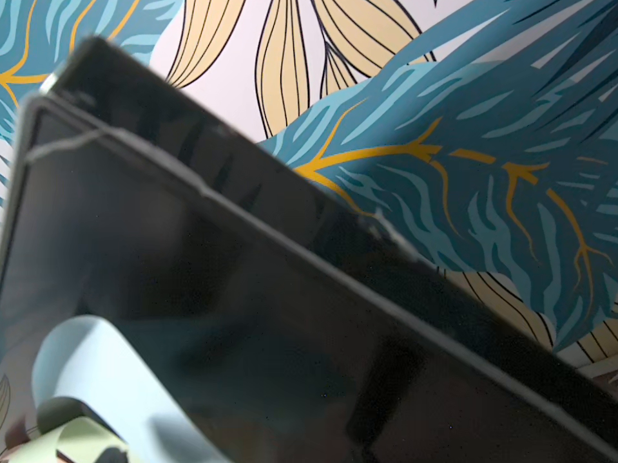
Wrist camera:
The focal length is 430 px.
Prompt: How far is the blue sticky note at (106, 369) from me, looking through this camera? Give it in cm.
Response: 9.3 cm

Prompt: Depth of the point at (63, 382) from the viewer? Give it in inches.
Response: 4.2 in

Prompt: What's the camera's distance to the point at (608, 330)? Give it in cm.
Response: 55.3 cm

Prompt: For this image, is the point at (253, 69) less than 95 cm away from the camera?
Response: yes

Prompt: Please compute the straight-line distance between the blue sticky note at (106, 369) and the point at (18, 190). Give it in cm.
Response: 4.7 cm

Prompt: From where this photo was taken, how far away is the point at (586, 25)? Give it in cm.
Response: 37.3 cm

